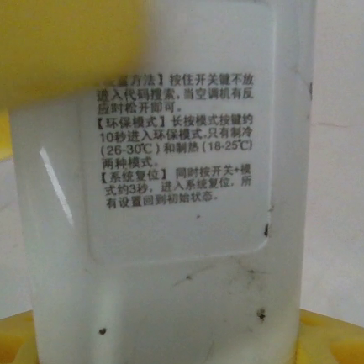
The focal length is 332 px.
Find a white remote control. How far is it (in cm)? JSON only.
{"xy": [174, 252], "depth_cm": 5.8}
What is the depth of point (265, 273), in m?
0.062
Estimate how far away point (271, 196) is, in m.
0.060
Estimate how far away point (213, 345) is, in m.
0.061
